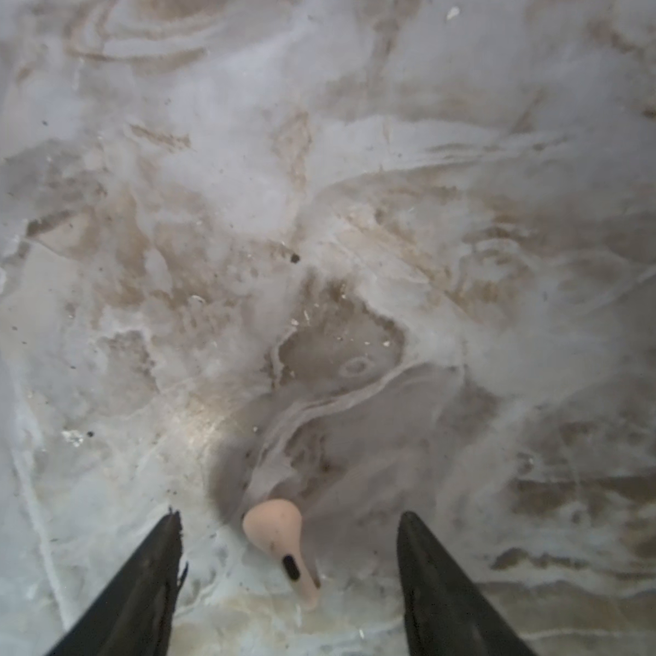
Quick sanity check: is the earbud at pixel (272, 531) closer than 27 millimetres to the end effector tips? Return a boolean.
true
